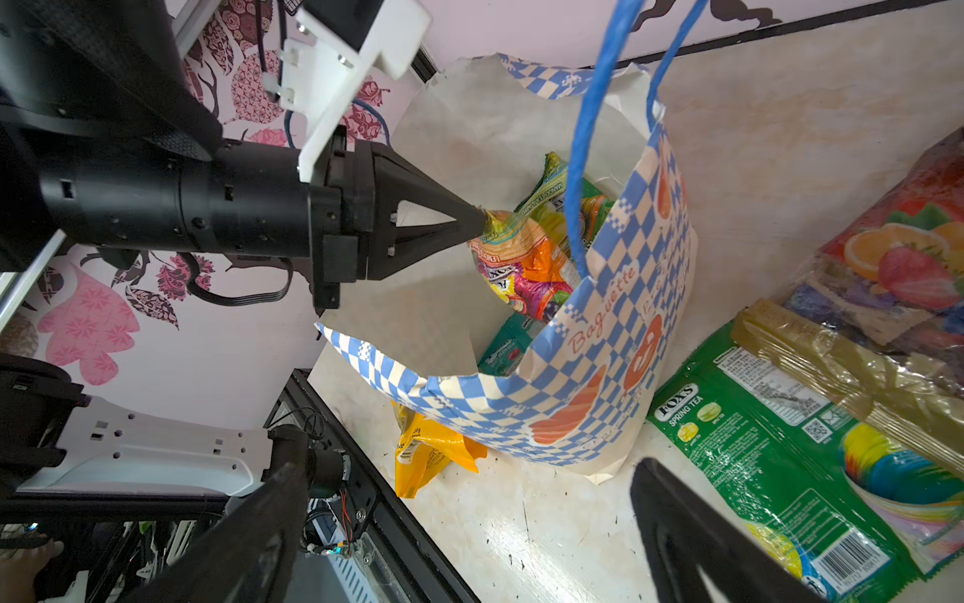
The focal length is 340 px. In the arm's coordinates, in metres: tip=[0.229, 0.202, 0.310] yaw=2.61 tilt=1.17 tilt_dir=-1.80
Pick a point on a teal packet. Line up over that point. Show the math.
Teal packet: pixel (503, 355)
Going straight down, the gripper lands at: (666, 524)
Error right in the image ≈ -0.133 m
Error up in the image ≈ 0.171 m
Image right, in the arm's axes = (cos(yaw), sin(yaw)) = (cos(2.61), sin(2.61)) = (-0.862, 0.507)
Image up, in the arm's axes = (-sin(yaw), cos(yaw)) = (-0.507, -0.862)
Move = error right × image right + error up × image up = -0.133 × (-0.862, 0.507) + 0.171 × (-0.507, -0.862) = (0.028, -0.215) m
Goal = tip + move = (0.229, 0.202) + (0.028, -0.215) = (0.257, -0.013) m
Distance to move = √(0.028² + (-0.215)²) = 0.217 m
Lined up to begin with (within 0.02 m)? 0.217 ≥ 0.02, so no
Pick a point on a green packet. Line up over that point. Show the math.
Green packet: pixel (851, 509)
Going straight down, the gripper lands at: (666, 524)
Error right in the image ≈ 0.118 m
Error up in the image ≈ 0.004 m
Image right, in the arm's axes = (cos(yaw), sin(yaw)) = (cos(2.61), sin(2.61)) = (-0.862, 0.507)
Image up, in the arm's axes = (-sin(yaw), cos(yaw)) = (-0.507, -0.862)
Move = error right × image right + error up × image up = 0.118 × (-0.862, 0.507) + 0.004 × (-0.507, -0.862) = (-0.104, 0.056) m
Goal = tip + move = (0.229, 0.202) + (-0.104, 0.056) = (0.125, 0.258) m
Distance to move = √((-0.104)² + 0.056²) = 0.118 m
Lined up to begin with (within 0.02 m)? 0.118 ≥ 0.02, so no
